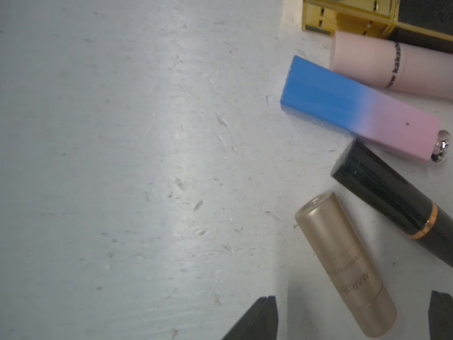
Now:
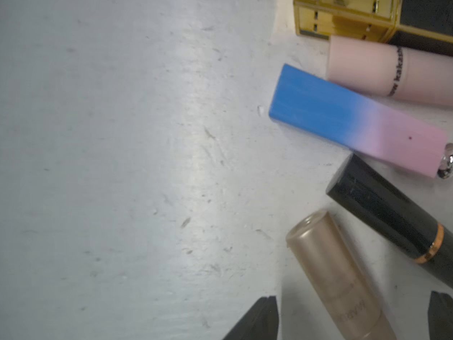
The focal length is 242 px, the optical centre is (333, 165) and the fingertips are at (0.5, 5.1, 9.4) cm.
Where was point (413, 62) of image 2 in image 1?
[410, 56]
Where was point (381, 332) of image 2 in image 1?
[382, 303]
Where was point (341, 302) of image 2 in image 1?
[346, 274]
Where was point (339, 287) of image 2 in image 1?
[344, 260]
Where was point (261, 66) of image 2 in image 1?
[270, 58]
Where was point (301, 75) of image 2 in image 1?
[310, 66]
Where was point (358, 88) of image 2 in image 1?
[360, 79]
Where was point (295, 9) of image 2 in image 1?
[304, 6]
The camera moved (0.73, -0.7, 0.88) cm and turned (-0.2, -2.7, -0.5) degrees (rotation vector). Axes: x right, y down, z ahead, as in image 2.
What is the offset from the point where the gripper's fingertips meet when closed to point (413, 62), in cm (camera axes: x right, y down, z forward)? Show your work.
In image 1: (410, 56)
Lens distortion: small, but non-square pixels can throw off triangulation
Depth by eye ~ 10.0 cm
Right of the camera ~ 3.3 cm
Down from the camera ~ -4.0 cm
Offset = (right, down, depth) - fingertips = (3.3, -4.0, 10.0) - (0.5, 5.1, 9.4) = (2.8, -9.1, 0.6) cm
Would the fingertips close on that exact spot? no
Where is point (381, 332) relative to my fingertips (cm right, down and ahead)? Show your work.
In image 1: (382, 303)
Lens distortion: small
Corrected for the turn = (382, 303) rotated by (0.2, 2.7, 0.5) degrees = (393, 304)
Parallax in y = 304 - 332 = -28 px
Pixels from centre = 304 - 165 = 139 px
Depth = (focal length * move down - pixels from centre * move ahead) / parallax = (242 * (-0.7) - 139 * 0.88) / (-28) = (-169.4 - 122.32) / (-28) = -291.72 / (-28) = 10.4 cm
Right of the camera ~ 2.0 cm
Down from the camera ~ 6.7 cm
Offset = (right, down, depth) - fingertips = (2.0, 6.7, 10.4) - (0.5, 5.1, 9.4) = (1.5, 1.6, 1.0) cm
Would the fingertips close on that exact spot? no
